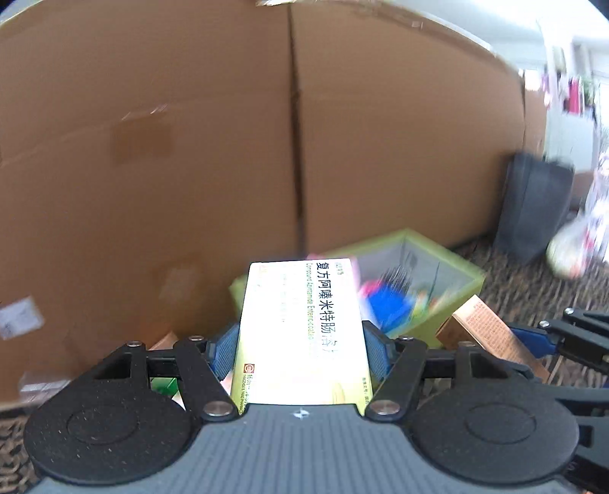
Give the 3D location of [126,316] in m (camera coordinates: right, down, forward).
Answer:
(-0.204, 0.071, 0.284)

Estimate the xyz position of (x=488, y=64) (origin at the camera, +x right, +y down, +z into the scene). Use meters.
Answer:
(0.395, -0.405, 0.387)

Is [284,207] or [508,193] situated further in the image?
[508,193]

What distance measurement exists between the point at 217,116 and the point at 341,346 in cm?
25.3

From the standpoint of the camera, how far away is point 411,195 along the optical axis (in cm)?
41.5

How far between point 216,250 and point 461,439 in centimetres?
30.4

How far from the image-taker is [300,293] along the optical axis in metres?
0.131

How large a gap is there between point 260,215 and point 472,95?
1.500 feet

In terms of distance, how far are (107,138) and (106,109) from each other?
0.098 ft

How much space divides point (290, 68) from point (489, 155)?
47.4cm

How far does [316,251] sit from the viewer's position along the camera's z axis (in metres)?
0.374

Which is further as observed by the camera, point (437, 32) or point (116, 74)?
point (437, 32)

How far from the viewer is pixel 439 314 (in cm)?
27.2

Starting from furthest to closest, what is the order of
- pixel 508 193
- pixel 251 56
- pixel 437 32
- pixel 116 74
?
1. pixel 508 193
2. pixel 437 32
3. pixel 251 56
4. pixel 116 74

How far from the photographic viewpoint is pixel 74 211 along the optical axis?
0.215 meters

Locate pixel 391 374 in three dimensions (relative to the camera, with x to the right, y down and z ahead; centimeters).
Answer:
(2.6, 3.4, 7.4)

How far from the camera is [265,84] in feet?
0.860

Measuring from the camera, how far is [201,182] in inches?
10.85

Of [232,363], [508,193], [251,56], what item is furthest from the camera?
[508,193]

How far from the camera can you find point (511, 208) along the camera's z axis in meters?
0.489

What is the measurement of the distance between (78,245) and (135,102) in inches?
6.17

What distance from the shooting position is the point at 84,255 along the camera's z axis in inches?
9.27

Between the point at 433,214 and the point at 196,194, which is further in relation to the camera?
the point at 433,214
